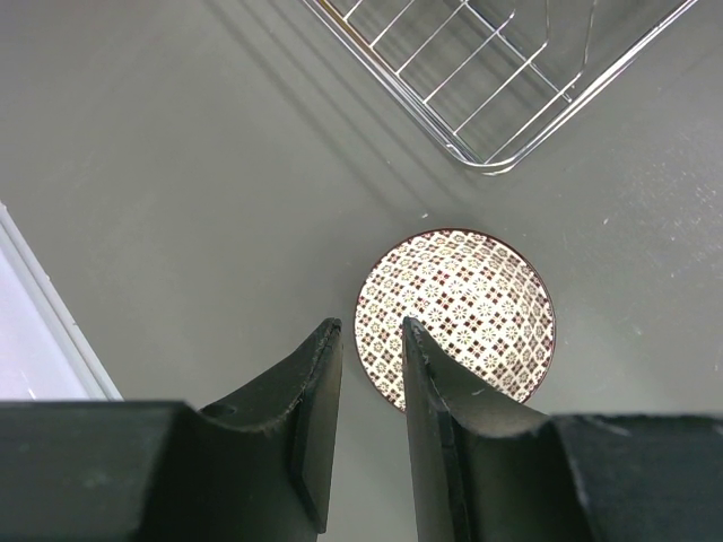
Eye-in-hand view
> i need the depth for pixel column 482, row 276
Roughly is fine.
249 mm or so.
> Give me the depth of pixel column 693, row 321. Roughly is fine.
Roughly 272 mm from the viewpoint.
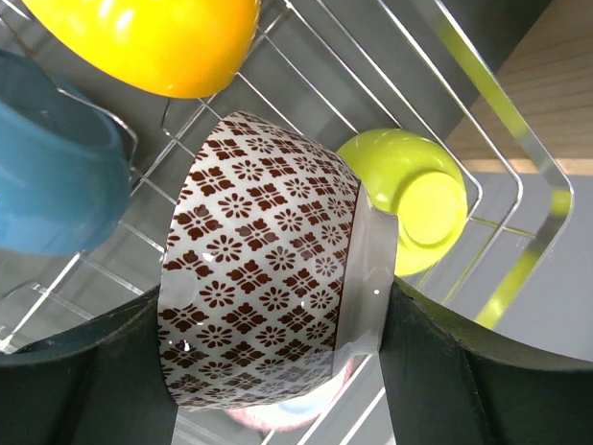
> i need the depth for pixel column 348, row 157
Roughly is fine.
258 mm or so.
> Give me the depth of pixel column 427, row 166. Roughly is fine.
Roughly 241 mm from the viewpoint.
